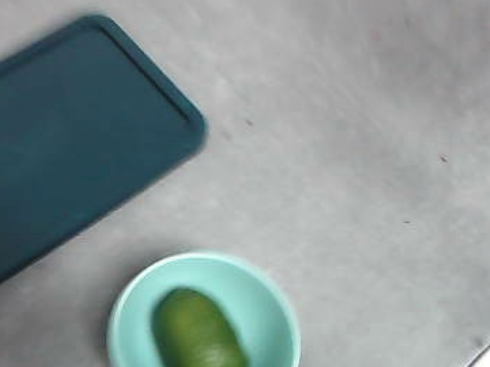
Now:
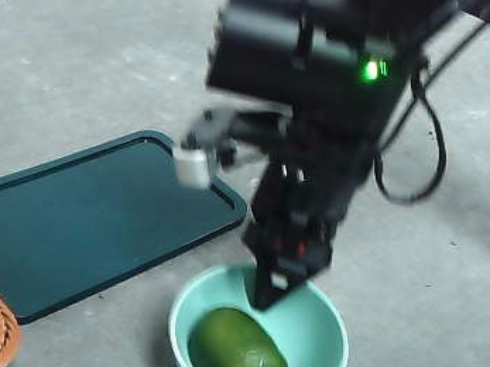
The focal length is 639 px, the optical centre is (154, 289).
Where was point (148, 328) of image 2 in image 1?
[93, 305]
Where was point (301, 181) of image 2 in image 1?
moved
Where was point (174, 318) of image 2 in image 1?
[114, 323]
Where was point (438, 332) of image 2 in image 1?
[409, 283]
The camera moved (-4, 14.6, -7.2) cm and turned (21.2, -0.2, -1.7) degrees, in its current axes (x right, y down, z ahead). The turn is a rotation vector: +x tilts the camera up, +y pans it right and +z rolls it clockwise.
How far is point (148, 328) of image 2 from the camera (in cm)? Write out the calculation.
In image 1: (93, 305)
Lens distortion: small
Corrected for the turn = (93, 305) rotated by (-21.2, 0.2, 1.7) degrees = (86, 553)
Parallax in y = 553 − 328 = 225 px
Pixels from centre = 553 − 289 = 264 px
Depth = (focal length × move down − pixels from centre × move ahead) / parallax = (639 × 14.6 − 264 × (-7.2)) / 225 = (9329.4 − (-1900.8)) / 225 = 11230.2 / 225 = 49.9 cm
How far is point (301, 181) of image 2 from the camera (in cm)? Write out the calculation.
In image 1: it moved, so can't triangulate
Depth by eye ≈ 41.0 cm
